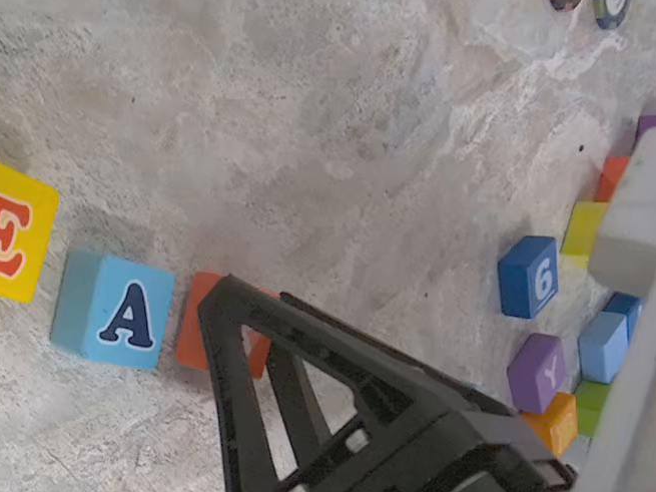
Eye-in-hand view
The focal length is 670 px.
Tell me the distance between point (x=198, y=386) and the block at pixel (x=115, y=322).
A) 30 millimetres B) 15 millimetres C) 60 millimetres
C)
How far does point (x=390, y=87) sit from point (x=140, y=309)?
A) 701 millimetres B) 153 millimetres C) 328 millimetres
B)
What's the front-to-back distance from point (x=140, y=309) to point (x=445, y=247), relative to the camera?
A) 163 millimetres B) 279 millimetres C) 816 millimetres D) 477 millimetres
A)
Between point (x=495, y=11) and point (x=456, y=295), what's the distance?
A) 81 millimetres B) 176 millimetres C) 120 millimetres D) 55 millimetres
C)
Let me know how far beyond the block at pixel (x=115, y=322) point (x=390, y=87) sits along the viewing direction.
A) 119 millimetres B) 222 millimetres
A)
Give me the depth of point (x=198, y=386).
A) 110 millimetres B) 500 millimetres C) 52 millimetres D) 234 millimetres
D)
